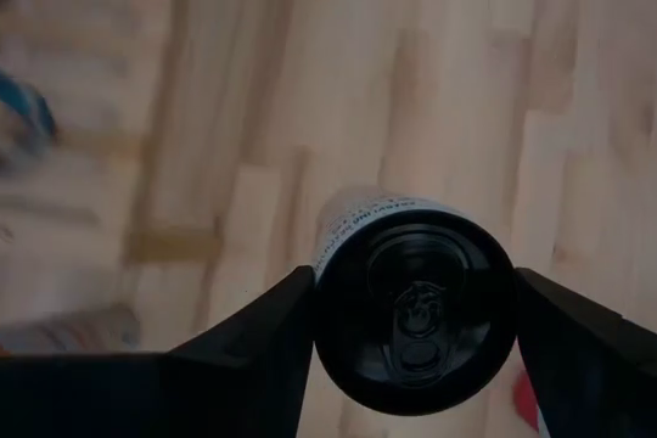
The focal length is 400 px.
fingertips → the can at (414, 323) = 1.9 centimeters
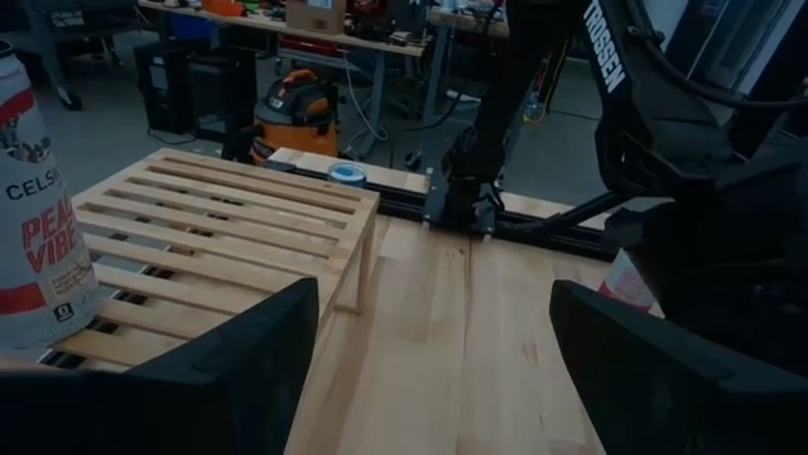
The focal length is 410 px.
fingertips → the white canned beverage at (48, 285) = 22.6 centimeters
